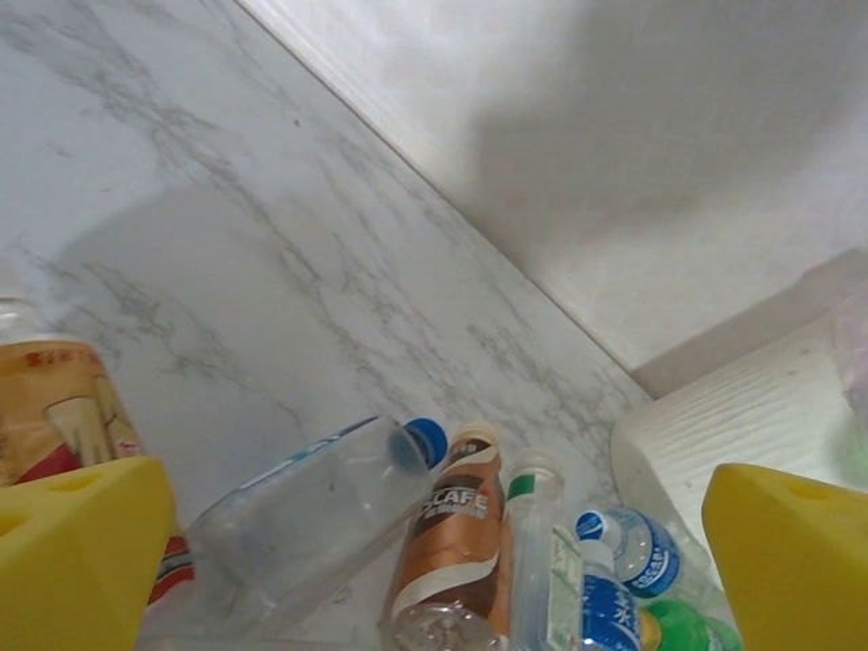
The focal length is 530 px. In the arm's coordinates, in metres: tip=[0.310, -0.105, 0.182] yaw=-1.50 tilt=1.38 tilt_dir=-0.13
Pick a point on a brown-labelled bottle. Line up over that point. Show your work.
Brown-labelled bottle: pixel (441, 563)
Spot straight below the gripper: (153, 611)
Gap right in the picture ≈ 0.129 m
Gap up in the picture ≈ 0.052 m
Picture right, in the arm's axes = (cos(yaw), sin(yaw)) = (cos(-1.50), sin(-1.50)) = (0.071, -0.997)
Picture up, in the arm's axes = (-sin(yaw), cos(yaw)) = (0.997, 0.071)
Move = gap right · picture right + gap up · picture up = 0.129 · (0.071, -0.997) + 0.052 · (0.997, 0.071) = (0.061, -0.125) m
Target = tip + move = (0.310, -0.105) + (0.061, -0.125) = (0.371, -0.230) m
Distance to move = √(0.061² + (-0.125)²) = 0.139 m
Already lined up (within 0.02 m)? 0.139 ≥ 0.02, so no
